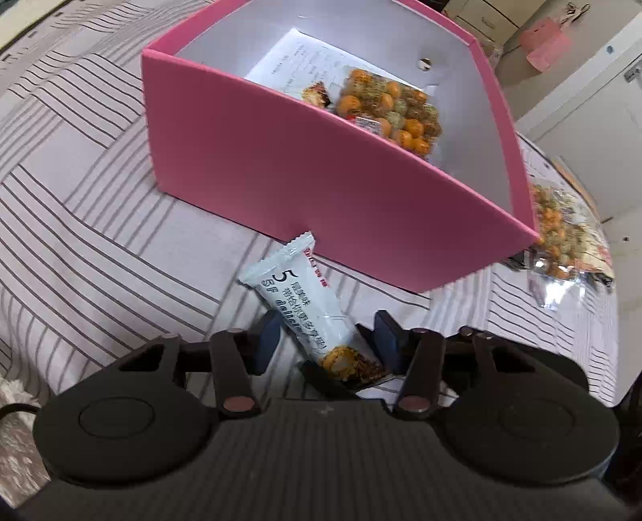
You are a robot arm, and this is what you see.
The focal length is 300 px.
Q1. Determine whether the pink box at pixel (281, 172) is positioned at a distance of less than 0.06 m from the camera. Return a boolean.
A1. False

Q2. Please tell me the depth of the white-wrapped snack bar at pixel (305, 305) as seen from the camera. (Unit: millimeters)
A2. Approximately 142 mm.

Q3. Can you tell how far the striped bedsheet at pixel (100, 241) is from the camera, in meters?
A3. Approximately 0.141 m.

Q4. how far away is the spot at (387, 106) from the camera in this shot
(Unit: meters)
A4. Approximately 0.206 m.

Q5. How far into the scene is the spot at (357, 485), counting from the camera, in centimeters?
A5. Approximately 3.9 cm.

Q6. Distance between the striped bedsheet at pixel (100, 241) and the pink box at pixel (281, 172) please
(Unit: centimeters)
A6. Approximately 11.9 cm.

